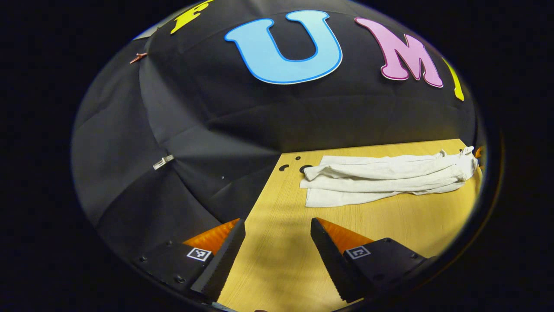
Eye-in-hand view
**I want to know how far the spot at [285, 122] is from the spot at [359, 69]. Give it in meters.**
0.337 meters

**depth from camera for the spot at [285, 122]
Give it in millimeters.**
490 millimeters

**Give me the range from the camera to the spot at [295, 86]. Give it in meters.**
0.361 meters

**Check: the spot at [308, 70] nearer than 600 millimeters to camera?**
yes

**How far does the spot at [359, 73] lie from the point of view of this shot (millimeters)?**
274 millimeters

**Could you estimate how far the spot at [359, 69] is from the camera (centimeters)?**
26.3 centimeters

